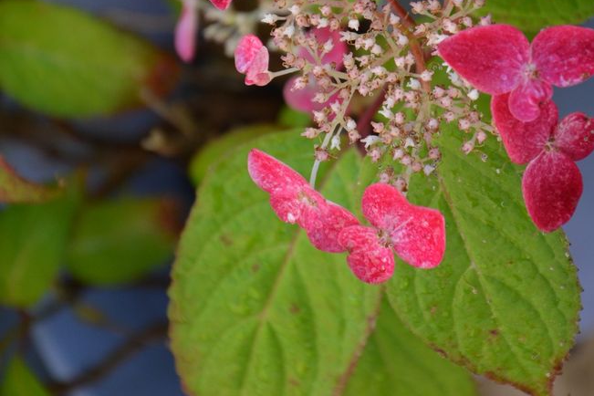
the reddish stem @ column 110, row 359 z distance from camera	50 cm
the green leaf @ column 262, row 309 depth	39 cm
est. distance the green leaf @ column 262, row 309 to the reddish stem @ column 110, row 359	13 cm
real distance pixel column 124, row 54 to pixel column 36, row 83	3 cm
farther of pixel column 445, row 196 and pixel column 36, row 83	pixel column 36, row 83
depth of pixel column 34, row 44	46 cm
